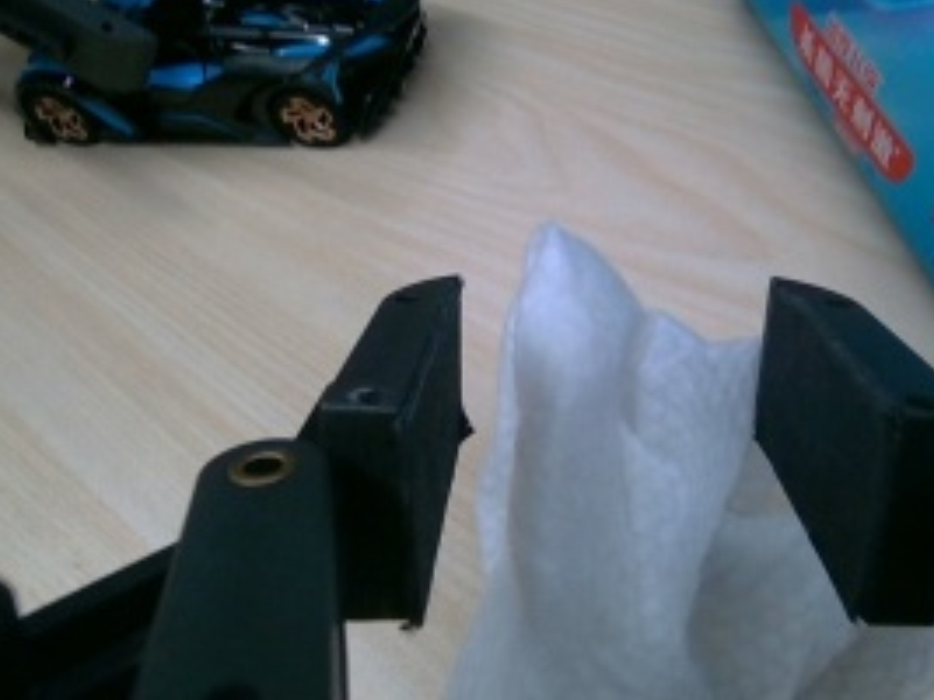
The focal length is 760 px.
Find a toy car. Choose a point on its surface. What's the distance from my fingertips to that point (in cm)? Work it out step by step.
Where the fingertips would meet: at (597, 324), depth ~ 11.2 cm
Toy car: at (288, 47), depth ~ 22.3 cm
Ahead = object depth - fingertip depth = 22.3 - 11.2 = 11.1 cm
Right of the fingertips ~ -8.2 cm
Down from the fingertips ~ -7.5 cm
Total distance = sqrt(ahead**2 + right**2 + down**2) = sqrt(11.1**2 + (-8.2)**2 + (-7.5)**2) = 15.7 cm
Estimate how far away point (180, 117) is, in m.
0.233
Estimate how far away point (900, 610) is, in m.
0.074
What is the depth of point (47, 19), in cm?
19.7
